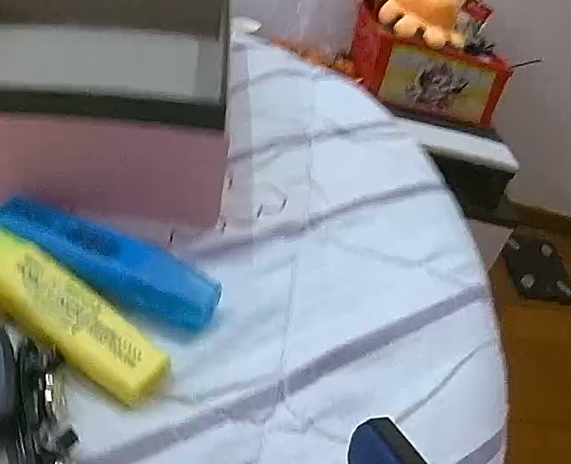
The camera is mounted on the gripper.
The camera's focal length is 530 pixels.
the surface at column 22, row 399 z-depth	139 millimeters
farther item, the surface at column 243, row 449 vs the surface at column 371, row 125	the surface at column 371, row 125
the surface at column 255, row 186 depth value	260 millimeters
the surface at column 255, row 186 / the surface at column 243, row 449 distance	138 millimeters
